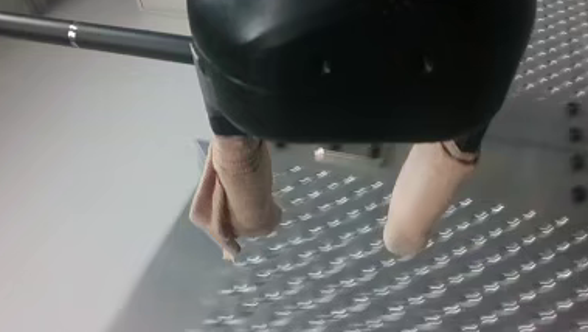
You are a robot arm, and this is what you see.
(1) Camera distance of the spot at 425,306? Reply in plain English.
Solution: It's about 267 mm away.
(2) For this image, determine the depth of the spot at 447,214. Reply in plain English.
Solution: Depth: 312 mm.
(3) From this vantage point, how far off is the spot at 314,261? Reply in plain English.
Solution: Looks like 292 mm.
